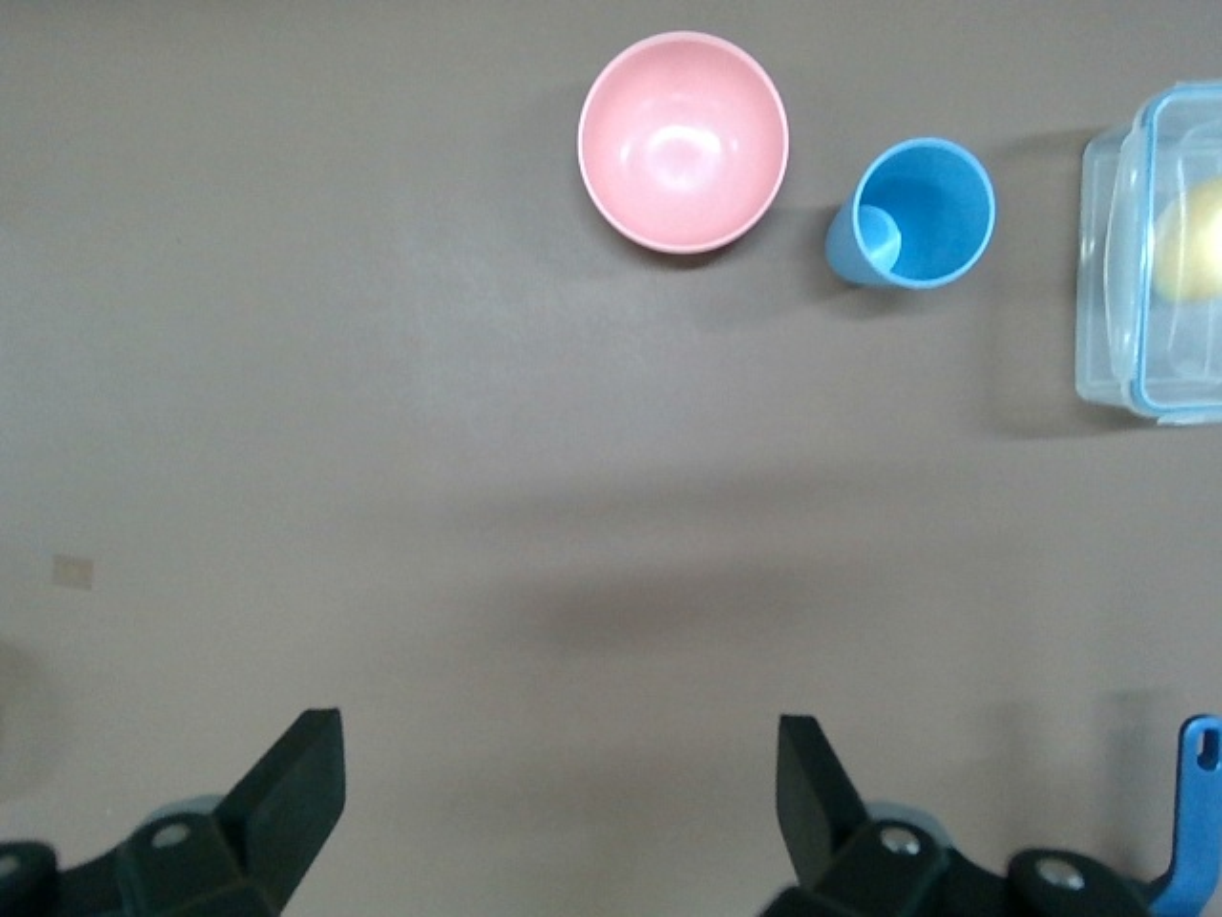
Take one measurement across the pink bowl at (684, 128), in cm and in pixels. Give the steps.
Real size: about 13.3 cm
Edges: (579, 143), (787, 143)
Apparent size = 787 - 579 = 208 px
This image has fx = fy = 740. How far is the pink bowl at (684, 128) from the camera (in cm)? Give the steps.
Depth = focal length * real size / apparent size = 740 * 13.3 / 208 = 47.3 cm
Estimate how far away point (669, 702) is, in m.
0.57
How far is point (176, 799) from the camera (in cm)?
57.3
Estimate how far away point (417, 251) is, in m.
0.53
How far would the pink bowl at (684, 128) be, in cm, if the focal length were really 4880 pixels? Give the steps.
Depth = focal length * real size / apparent size = 4880 * 13.3 / 208 = 312.0 cm
